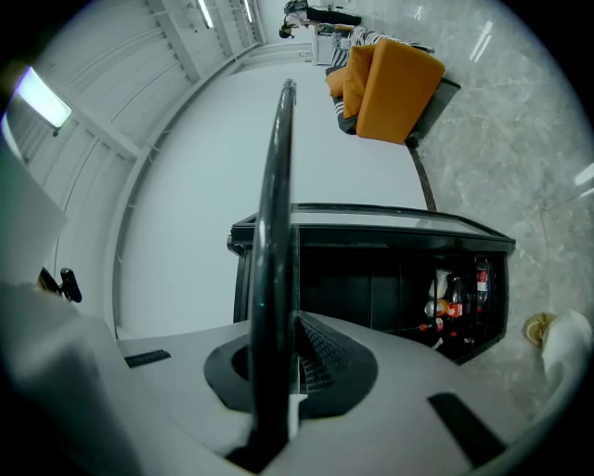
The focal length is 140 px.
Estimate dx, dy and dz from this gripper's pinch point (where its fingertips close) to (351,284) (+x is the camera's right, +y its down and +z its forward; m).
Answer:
(0.239, 0.137, 0.460)

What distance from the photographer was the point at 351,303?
54.7 centimetres

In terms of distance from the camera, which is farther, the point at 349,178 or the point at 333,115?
the point at 333,115

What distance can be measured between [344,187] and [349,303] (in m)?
0.616

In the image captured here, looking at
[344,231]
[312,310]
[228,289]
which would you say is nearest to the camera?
[344,231]

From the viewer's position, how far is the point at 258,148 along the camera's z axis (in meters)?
0.897

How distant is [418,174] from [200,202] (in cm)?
153.5

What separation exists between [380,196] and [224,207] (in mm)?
946

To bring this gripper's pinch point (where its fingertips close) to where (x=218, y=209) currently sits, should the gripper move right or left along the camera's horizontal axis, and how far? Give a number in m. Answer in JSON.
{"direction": "left", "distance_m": 0.492}

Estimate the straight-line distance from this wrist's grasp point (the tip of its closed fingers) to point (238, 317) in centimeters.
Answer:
26.3

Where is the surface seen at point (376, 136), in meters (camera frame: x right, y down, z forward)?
(0.571, -0.756, 0.797)

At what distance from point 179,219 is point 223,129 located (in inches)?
35.78

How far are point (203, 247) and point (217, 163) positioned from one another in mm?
651

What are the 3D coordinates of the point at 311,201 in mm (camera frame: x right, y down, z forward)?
(77, -218, 756)

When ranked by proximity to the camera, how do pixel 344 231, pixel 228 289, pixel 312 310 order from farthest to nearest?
1. pixel 228 289
2. pixel 312 310
3. pixel 344 231

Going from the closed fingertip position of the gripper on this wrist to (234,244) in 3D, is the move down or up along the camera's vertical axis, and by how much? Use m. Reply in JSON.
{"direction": "up", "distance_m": 0.043}

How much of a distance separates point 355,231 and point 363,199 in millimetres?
577

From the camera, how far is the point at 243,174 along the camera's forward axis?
0.853 meters

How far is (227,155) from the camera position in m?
0.913

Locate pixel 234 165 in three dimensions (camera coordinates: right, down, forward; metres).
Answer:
(-0.447, -0.531, 0.879)

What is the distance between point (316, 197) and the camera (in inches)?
29.91

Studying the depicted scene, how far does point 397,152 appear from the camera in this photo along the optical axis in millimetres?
798

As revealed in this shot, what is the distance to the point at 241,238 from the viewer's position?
0.295 meters

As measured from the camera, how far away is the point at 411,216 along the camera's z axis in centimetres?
52.1

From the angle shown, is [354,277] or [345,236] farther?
[354,277]

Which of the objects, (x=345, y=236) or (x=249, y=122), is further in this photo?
(x=249, y=122)

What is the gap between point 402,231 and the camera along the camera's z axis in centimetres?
24.9
